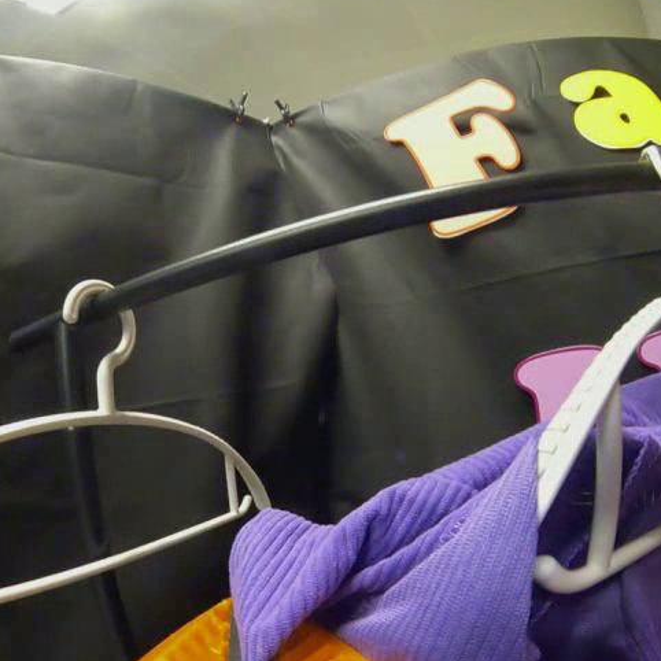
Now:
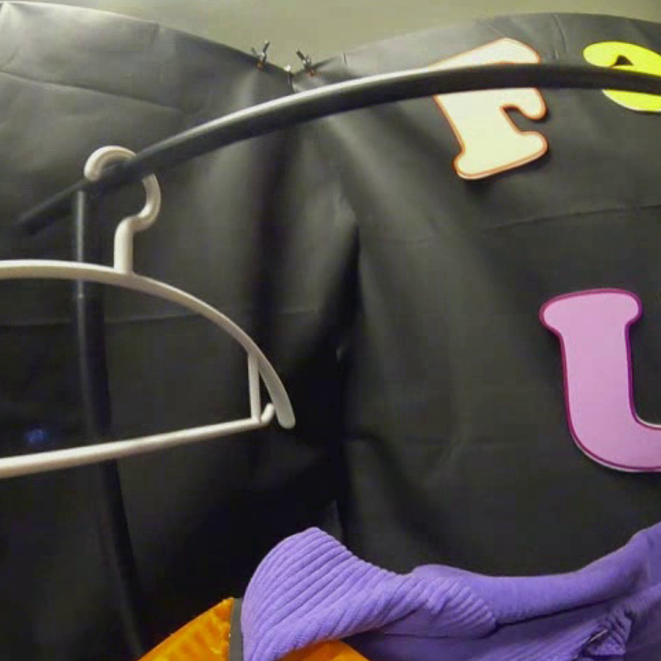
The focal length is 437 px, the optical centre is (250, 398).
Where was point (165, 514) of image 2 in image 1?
[159, 587]
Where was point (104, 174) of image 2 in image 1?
[83, 309]
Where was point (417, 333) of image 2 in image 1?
[395, 397]
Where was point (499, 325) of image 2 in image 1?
[476, 388]
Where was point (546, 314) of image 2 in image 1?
[520, 374]
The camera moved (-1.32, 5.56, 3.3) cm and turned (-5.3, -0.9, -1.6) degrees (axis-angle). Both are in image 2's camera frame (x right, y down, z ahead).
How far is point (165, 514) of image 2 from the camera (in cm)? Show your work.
Match in image 1: (159, 587)
Lens distortion: too large to triangulate
Depth ~ 39.6 cm
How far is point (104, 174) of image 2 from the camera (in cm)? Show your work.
Match in image 1: (83, 309)
Lens distortion: too large to triangulate
Depth ~ 19.6 cm
